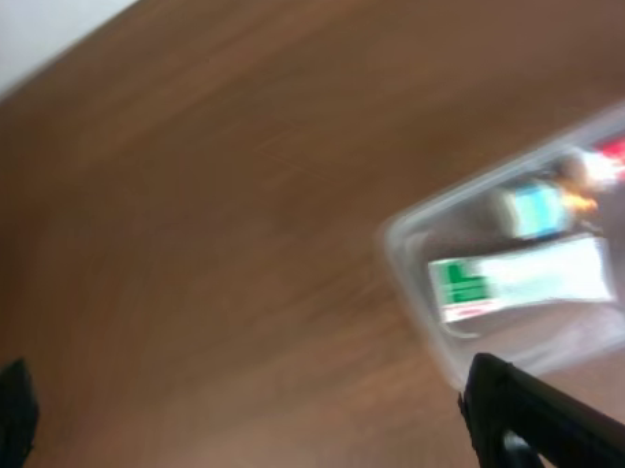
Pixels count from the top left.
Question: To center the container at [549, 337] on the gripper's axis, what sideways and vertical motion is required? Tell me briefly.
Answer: Shift 9.9 inches right and 7.1 inches down.

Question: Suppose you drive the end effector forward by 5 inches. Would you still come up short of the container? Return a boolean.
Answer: true

